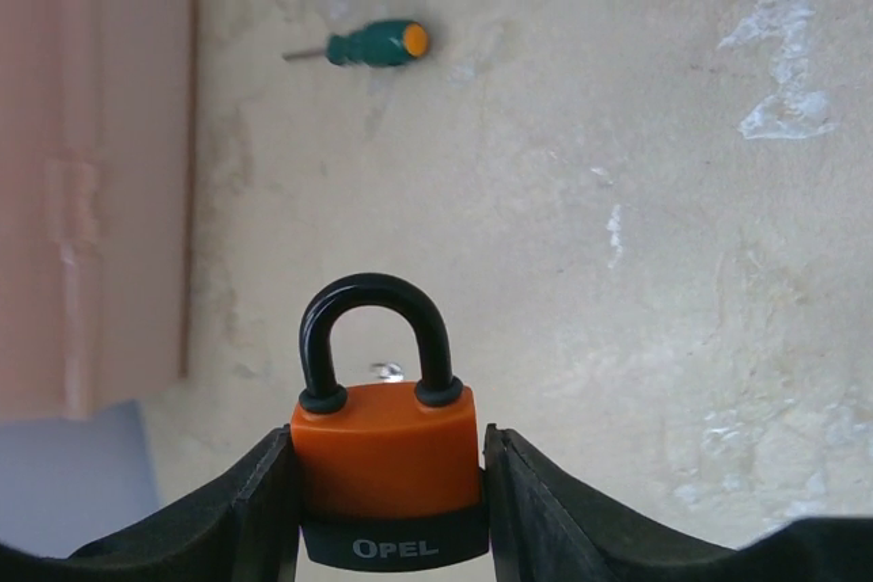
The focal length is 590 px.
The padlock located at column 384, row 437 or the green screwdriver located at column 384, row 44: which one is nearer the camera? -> The padlock.
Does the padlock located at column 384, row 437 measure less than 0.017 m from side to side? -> No.
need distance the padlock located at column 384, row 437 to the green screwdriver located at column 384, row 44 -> ~29.4 cm.
